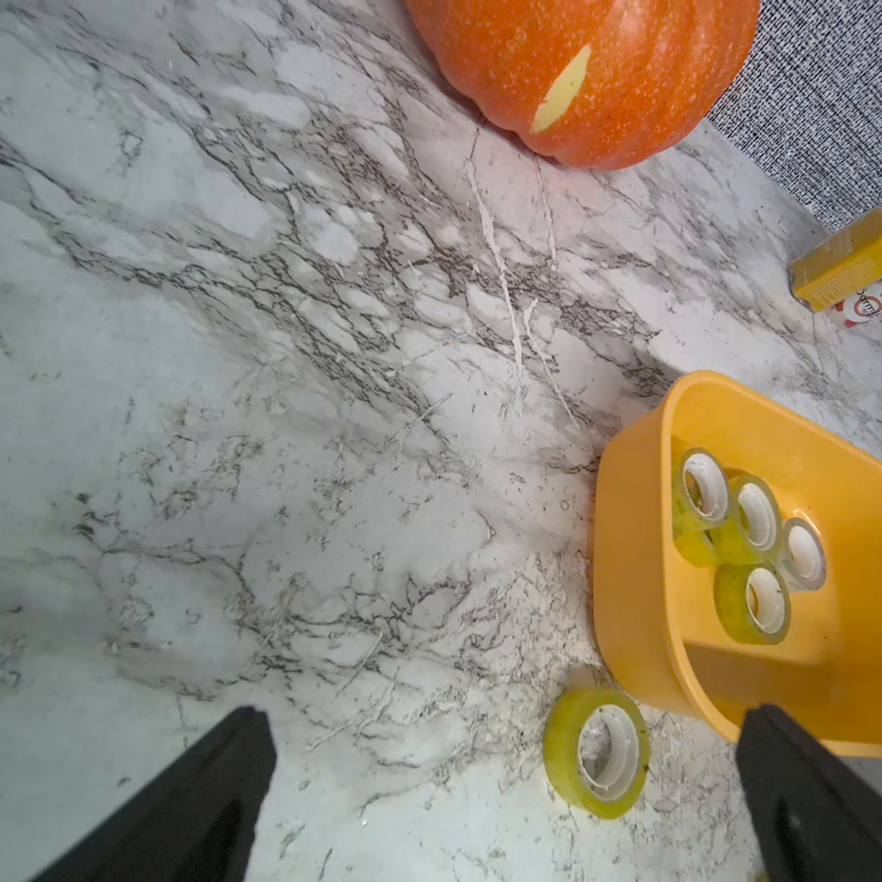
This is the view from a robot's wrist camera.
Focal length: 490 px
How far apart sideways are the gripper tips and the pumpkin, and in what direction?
53 millimetres right.
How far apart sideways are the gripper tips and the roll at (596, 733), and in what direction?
46 millimetres right.
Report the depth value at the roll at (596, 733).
227 millimetres.
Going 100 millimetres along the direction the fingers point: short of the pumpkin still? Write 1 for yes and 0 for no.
1
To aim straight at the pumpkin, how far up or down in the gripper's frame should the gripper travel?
132 millimetres up.
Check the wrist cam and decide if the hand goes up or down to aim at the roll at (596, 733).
Down.
